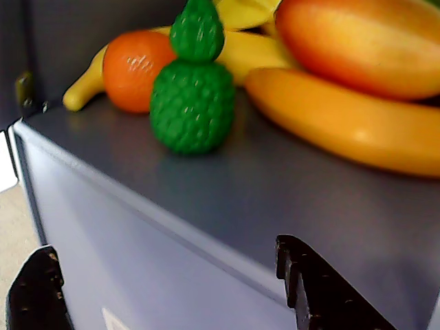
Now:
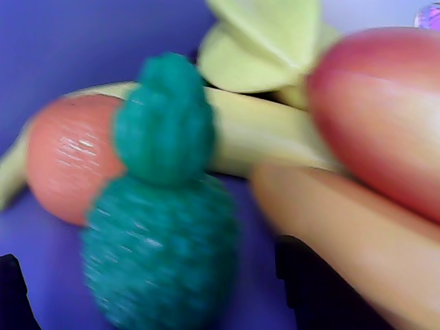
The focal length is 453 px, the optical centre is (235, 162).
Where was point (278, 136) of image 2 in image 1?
[262, 54]
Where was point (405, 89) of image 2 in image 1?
[322, 8]
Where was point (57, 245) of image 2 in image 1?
[125, 124]
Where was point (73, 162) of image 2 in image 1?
[137, 68]
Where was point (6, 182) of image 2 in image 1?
[85, 93]
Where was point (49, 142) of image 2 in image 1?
[120, 57]
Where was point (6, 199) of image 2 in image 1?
[86, 104]
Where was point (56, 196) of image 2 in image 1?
[125, 91]
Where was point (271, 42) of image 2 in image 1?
out of view
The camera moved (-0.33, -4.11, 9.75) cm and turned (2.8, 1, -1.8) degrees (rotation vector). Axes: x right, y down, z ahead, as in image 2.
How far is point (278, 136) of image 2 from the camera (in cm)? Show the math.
In image 1: (262, 54)
Lens distortion: small
With the camera's turn undone = (262, 54) rotated by (-2.8, -1, 1.8) degrees = (257, 78)
Shift in y = 78 - 136 = -58 px
Pixels from centre = 78 - 162 = -84 px
Depth = (focal length · move down - pixels from centre · move ahead) / shift = (453 · (-4.11) - (-84) · 9.75) / (-58) = (-1861.83 - (-819)) / (-58) = -1042.83 / (-58) = 18.0 cm
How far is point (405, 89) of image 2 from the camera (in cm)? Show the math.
In image 1: (322, 8)
Lens distortion: small
With the camera's turn undone = (322, 8) rotated by (-2.8, -1, 1.8) degrees = (317, 35)
Shift in x = 317 - 405 = -88 px
Pixels from centre = 317 - 235 = 82 px
Depth = (focal length · move right - pixels from centre · move ahead) / shift = (453 · (-0.33) - 82 · 9.75) / (-88) = (-149.49 - 799.5) / (-88) = -948.99 / (-88) = 10.8 cm
